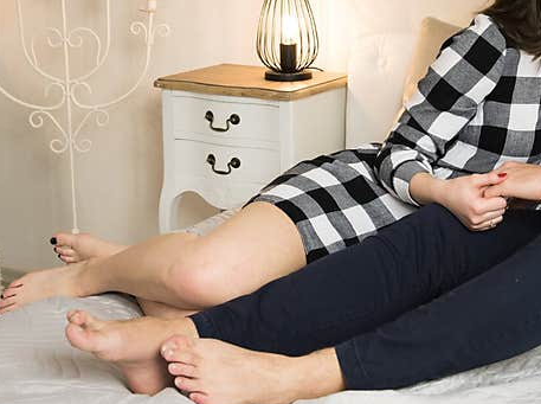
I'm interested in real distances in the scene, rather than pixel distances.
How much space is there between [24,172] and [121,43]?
0.53 metres

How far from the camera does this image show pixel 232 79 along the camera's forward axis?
2547 mm

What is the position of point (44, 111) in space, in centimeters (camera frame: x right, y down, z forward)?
(-66, -27, 317)

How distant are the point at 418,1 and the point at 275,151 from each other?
0.47 meters

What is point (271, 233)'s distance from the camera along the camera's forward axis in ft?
5.46

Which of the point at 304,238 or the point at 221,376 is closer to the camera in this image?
the point at 221,376

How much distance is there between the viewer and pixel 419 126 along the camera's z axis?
1.79 m

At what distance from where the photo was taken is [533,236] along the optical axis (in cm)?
163

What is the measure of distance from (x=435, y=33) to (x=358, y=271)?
84 centimetres

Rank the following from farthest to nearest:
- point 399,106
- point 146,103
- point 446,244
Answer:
point 146,103
point 399,106
point 446,244

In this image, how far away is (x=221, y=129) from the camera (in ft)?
8.27

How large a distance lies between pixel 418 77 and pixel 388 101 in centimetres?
29

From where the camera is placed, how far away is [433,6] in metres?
2.35

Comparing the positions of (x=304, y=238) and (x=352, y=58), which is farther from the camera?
(x=352, y=58)

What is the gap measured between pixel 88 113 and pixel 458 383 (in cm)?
193

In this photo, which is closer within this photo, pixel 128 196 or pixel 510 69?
pixel 510 69

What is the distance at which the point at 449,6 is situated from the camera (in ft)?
7.67

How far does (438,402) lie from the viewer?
1261 millimetres

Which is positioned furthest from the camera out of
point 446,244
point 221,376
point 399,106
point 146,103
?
point 146,103

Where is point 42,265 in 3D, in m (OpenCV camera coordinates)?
(-0.70, 0.19, 3.34)

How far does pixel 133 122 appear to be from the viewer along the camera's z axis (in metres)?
3.06

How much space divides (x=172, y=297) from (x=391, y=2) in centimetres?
108

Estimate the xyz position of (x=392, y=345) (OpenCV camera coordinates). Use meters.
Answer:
(0.15, 0.18, 1.34)
